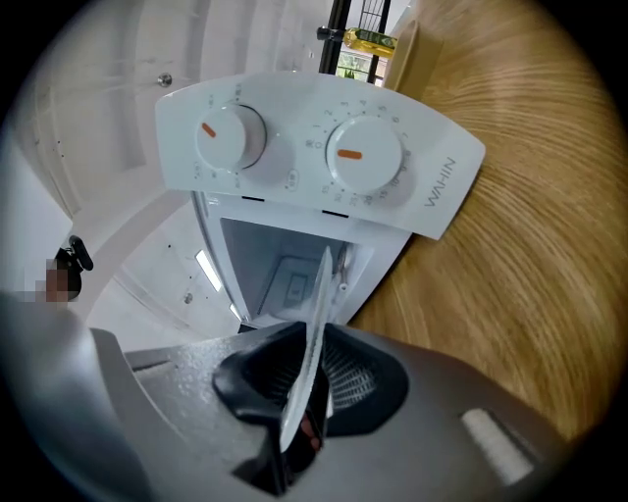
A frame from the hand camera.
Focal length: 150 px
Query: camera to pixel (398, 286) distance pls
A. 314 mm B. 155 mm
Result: B. 155 mm
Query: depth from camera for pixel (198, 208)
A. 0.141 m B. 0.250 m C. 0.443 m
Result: A. 0.141 m
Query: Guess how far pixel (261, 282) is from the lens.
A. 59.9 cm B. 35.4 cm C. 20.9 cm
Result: B. 35.4 cm
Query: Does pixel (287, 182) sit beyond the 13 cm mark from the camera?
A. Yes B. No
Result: B. No
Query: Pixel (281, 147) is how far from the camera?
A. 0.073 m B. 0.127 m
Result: A. 0.073 m
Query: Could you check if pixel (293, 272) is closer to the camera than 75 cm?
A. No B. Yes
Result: B. Yes
